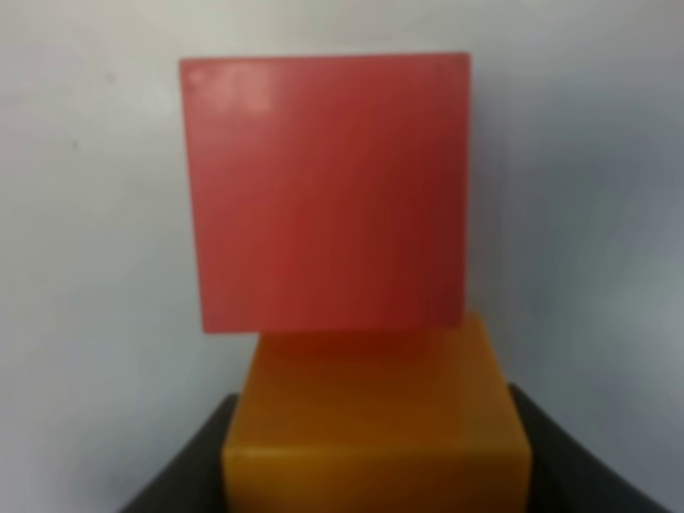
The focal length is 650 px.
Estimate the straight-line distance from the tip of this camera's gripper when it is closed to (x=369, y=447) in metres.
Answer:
0.02

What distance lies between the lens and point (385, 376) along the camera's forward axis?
112mm

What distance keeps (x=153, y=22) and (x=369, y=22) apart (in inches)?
1.72

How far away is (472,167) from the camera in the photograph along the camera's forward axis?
141mm

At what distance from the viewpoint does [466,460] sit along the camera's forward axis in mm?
98

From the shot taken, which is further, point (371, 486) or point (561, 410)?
point (561, 410)

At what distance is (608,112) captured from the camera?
0.14 meters

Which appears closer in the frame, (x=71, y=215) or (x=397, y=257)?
(x=397, y=257)

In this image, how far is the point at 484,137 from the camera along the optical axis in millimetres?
140

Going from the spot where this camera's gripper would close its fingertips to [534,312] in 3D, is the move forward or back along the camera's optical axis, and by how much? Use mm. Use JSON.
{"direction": "forward", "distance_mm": 29}

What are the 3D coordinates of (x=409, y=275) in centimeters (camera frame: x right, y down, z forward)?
(1.0, 0.3, 10.0)

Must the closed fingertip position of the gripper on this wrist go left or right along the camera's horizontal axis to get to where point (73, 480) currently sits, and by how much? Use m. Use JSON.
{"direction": "left", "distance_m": 0.039}

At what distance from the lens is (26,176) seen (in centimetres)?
13.9

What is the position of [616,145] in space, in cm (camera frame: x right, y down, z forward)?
(5.8, -2.4, 14.1)

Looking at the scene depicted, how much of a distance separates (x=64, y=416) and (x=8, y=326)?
0.080 ft

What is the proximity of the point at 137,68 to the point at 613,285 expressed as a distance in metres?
0.11

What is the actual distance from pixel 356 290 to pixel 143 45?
72 millimetres

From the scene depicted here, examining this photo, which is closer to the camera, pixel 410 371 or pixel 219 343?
pixel 410 371

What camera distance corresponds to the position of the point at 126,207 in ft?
0.46

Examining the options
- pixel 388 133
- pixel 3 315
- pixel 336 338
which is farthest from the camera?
pixel 3 315

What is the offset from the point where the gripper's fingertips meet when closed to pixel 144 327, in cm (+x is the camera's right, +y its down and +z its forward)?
(-4.7, -1.4, 2.7)

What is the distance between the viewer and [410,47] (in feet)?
0.45

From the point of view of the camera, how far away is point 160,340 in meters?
0.15

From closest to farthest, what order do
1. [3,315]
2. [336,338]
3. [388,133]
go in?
1. [388,133]
2. [336,338]
3. [3,315]

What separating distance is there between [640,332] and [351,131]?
0.09m

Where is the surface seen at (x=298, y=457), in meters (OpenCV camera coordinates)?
(-0.007, 0.030, 0.097)
